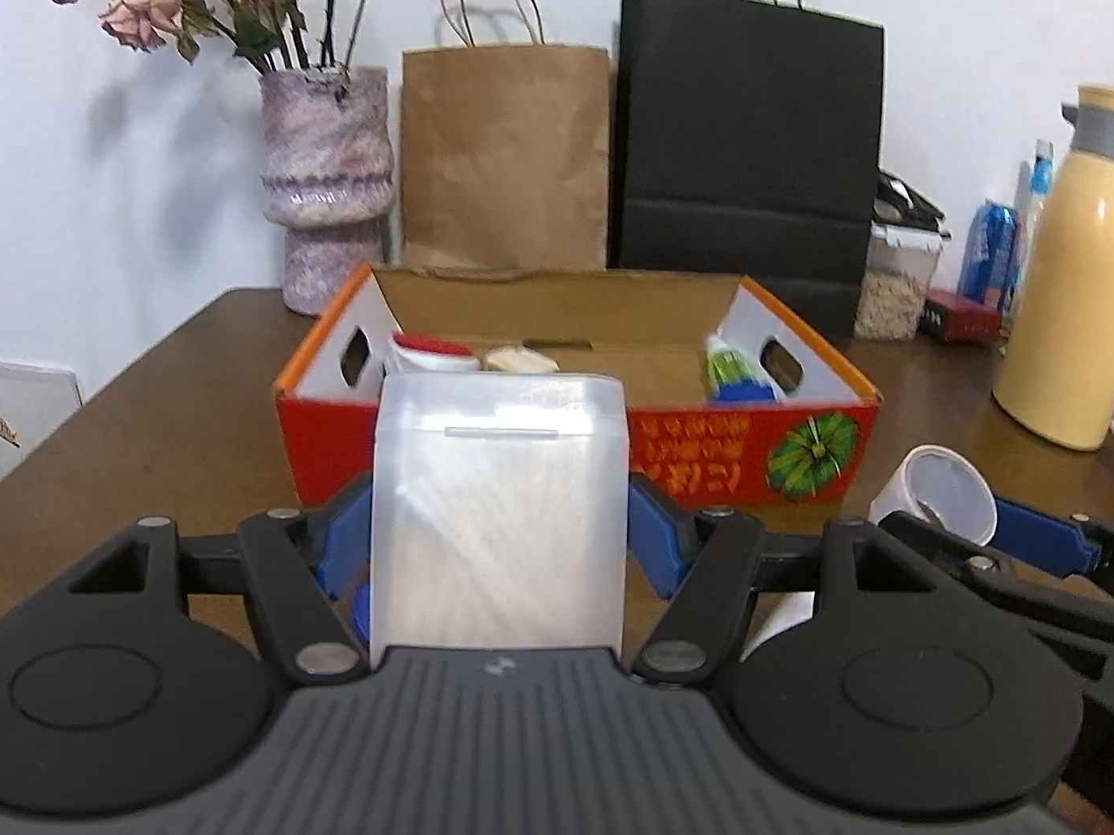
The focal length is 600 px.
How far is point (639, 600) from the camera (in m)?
0.255
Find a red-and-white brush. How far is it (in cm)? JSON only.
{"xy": [427, 349], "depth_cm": 36.6}
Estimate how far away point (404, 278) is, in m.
0.498
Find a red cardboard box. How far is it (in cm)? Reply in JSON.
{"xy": [745, 453], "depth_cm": 29.8}
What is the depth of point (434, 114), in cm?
56.5
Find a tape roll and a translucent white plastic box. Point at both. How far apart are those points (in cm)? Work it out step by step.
Tape roll: at (940, 497), depth ≈ 16.8 cm
Translucent white plastic box: at (499, 509), depth ≈ 12.4 cm
Gap across the image ≈ 16.2 cm
Depth gap = 16.8 − 12.4 = 4.4 cm
Distance = √(gap across the image² + depth gap²) = √(16.2² + 4.4²) = 16.8 cm
